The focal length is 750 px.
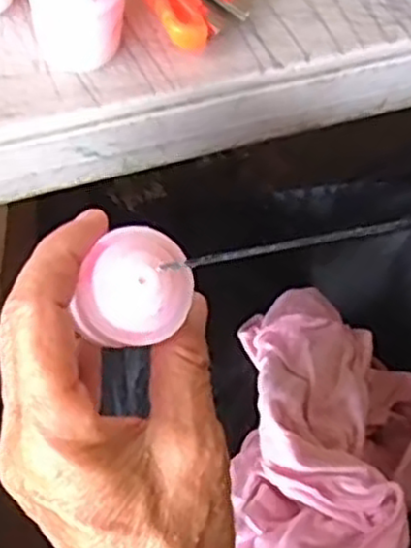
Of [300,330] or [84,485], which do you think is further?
[300,330]

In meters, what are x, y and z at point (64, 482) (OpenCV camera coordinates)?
(-0.041, 0.060, 0.220)

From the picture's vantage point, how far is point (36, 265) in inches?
9.14

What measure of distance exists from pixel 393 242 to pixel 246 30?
22.5 centimetres

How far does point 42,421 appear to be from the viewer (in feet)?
0.72

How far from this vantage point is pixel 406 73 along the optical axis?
346 mm

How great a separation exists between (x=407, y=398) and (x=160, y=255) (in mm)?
272

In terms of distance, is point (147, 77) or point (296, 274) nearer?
point (147, 77)

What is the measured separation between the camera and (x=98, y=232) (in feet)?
0.80

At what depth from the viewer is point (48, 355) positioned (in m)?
0.22

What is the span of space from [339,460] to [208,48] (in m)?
0.21

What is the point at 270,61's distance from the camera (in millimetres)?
320

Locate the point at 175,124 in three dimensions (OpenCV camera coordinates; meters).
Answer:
(-0.013, -0.064, 0.320)

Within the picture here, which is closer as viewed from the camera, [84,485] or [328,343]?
[84,485]

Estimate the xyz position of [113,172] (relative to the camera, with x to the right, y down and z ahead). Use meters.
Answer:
(-0.041, -0.046, 0.334)

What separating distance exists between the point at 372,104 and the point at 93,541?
236 mm

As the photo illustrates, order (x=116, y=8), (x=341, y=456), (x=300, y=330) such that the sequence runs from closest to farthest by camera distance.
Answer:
(x=116, y=8) → (x=341, y=456) → (x=300, y=330)

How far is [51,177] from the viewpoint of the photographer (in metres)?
0.32

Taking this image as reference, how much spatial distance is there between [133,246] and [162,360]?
0.04m

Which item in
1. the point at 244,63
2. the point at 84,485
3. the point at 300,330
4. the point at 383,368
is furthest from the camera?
the point at 383,368

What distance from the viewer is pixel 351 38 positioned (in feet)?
1.08

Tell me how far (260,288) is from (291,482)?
0.15 m

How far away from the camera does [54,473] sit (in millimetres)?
220
